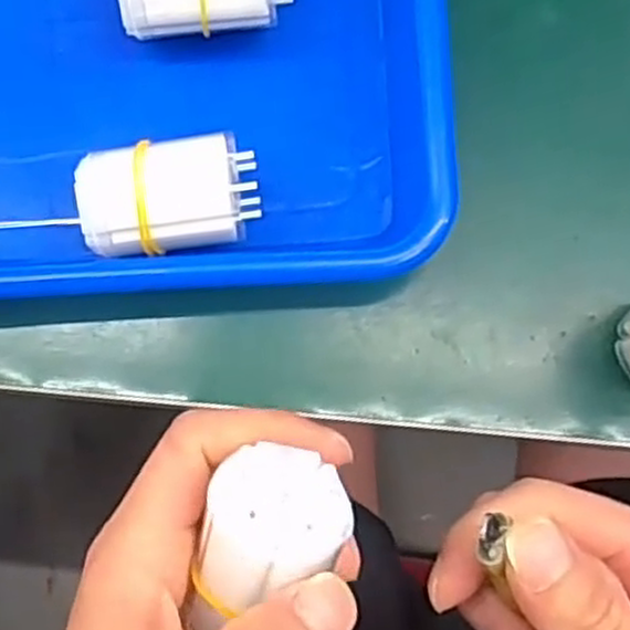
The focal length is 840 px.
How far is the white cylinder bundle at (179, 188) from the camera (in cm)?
31.7
